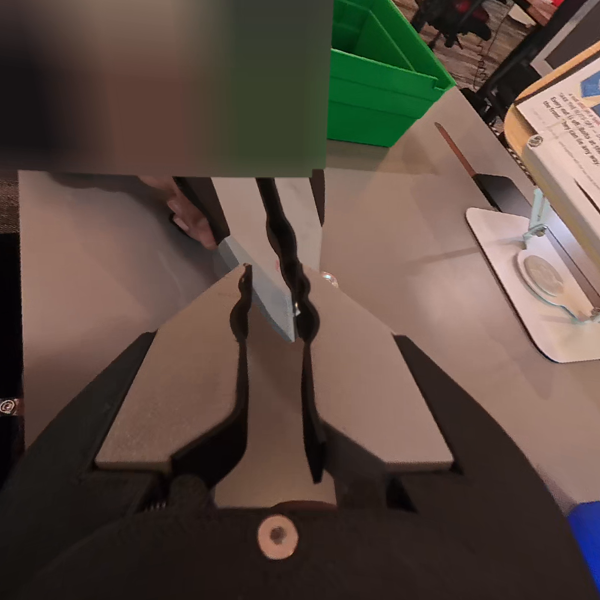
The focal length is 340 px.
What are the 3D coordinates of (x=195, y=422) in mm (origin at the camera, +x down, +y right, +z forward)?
(25, -22, 69)

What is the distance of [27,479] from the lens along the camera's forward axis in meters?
0.057

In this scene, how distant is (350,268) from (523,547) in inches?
11.65

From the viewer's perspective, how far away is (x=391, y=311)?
338mm

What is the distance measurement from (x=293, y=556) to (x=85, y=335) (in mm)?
210

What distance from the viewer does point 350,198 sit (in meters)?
0.401

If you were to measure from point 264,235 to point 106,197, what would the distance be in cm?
16.6

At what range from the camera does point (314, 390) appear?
3.09 inches

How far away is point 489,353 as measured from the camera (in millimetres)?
369

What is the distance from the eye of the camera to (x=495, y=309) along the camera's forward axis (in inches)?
16.23

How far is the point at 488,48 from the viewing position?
3917 millimetres

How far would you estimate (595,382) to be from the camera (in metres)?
0.425

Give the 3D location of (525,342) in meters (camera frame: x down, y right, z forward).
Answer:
(0.046, 0.249, 0.405)

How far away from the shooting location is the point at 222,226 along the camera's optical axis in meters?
0.166

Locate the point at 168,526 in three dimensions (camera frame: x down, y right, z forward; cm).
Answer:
(3.3, -1.9, 4.9)

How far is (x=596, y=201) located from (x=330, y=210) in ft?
0.804

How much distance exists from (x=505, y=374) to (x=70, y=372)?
38.2 centimetres
